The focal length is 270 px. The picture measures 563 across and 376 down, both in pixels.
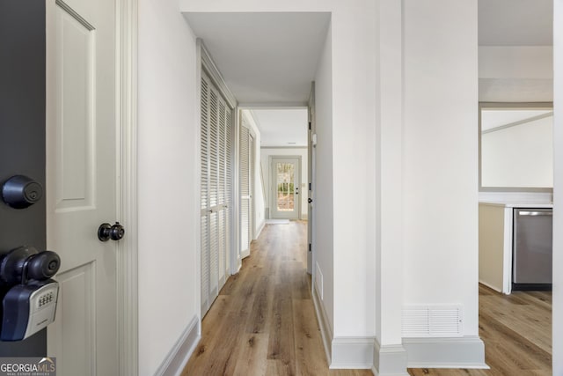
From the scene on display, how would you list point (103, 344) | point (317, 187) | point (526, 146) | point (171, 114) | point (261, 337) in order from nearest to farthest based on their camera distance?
point (103, 344) < point (171, 114) < point (261, 337) < point (317, 187) < point (526, 146)

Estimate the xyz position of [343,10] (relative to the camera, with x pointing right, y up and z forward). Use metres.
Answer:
(0.38, 1.08, 1.65)

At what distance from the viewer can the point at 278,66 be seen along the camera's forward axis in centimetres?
248

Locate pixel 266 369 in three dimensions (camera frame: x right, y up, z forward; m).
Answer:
(-0.09, -1.07, 1.61)

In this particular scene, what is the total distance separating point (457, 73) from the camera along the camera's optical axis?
5.38 feet

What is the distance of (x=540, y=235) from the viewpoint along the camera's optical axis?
9.08 feet

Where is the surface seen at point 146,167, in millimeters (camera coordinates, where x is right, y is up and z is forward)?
(-639, 96, 1281)

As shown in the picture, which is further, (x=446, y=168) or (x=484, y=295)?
(x=484, y=295)

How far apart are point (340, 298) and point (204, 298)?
3.96 ft

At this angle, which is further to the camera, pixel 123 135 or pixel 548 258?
pixel 548 258

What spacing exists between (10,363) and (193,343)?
1.46m

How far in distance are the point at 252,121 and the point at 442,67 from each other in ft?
12.6

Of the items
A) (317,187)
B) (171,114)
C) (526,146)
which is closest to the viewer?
(171,114)

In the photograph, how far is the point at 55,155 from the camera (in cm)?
85

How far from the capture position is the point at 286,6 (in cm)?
168

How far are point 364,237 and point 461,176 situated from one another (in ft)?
2.27

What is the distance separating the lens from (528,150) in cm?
323

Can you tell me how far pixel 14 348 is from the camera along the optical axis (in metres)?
0.55

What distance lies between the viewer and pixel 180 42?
1687 millimetres

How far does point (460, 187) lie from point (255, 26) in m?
1.68

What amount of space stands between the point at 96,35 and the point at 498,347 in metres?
2.81

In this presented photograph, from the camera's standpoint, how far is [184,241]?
1.76 meters

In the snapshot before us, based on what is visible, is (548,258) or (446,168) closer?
(446,168)
